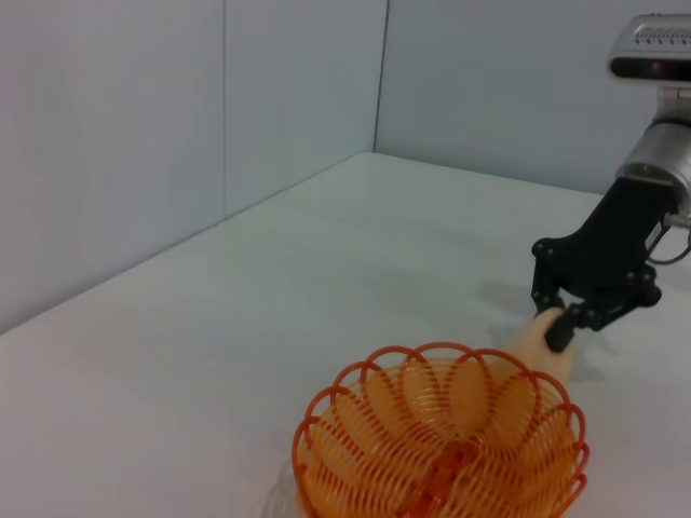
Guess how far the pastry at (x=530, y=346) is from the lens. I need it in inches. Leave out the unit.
17
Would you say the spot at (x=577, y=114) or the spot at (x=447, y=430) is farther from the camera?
spot at (x=577, y=114)
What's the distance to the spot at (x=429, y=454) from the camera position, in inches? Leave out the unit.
14
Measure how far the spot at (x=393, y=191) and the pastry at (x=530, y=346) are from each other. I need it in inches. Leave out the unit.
16
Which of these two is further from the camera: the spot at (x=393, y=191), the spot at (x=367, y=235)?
spot at (x=393, y=191)
